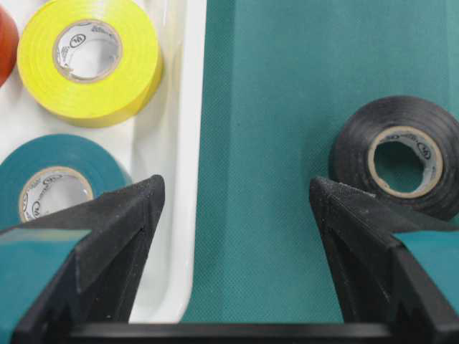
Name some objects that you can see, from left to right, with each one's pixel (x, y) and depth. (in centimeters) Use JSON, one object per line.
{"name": "teal tape roll", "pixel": [29, 173], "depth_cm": 22.6}
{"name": "yellow tape roll", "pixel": [90, 63], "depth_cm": 25.8}
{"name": "white plastic tray", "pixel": [163, 139], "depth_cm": 25.0}
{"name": "black tape roll", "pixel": [432, 132], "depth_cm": 22.8}

